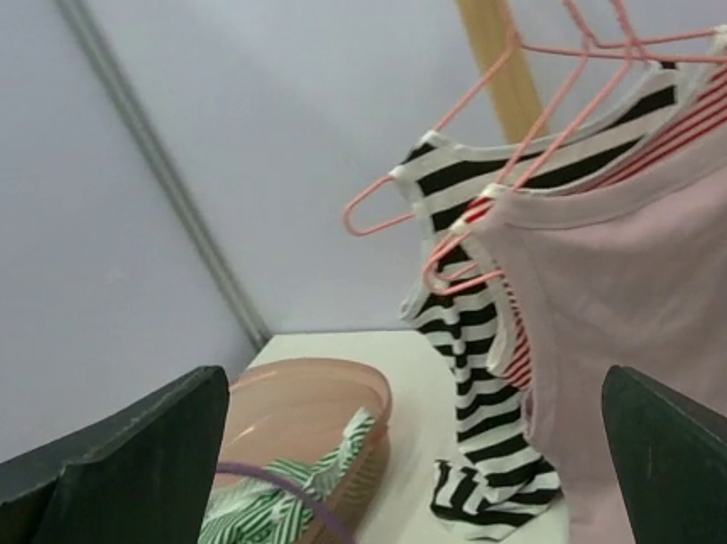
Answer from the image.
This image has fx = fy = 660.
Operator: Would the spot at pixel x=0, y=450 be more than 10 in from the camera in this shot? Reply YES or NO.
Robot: YES
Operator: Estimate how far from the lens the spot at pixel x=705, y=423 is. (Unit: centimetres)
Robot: Maybe 10.0 cm.
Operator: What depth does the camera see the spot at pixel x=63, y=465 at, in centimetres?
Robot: Depth: 9.1 cm.
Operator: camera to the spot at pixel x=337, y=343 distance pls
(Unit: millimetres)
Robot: 1204 mm or so.
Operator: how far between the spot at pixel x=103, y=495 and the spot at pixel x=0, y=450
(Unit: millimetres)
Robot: They're about 939 mm apart.
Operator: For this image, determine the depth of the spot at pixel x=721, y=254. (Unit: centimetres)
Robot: The camera is 48.6 cm from the spot at pixel x=721, y=254.
